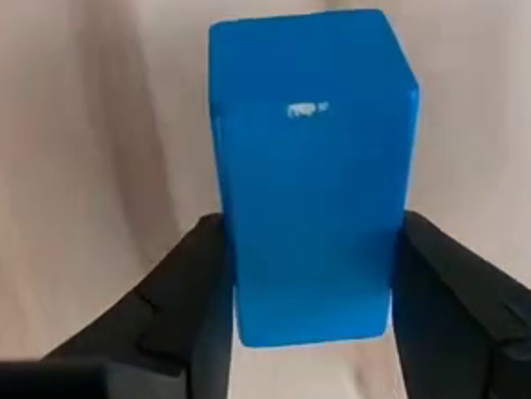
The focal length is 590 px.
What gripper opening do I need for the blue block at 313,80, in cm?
2.7cm.
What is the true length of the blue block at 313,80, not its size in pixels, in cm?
5.5cm.
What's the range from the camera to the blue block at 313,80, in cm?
8.2cm.
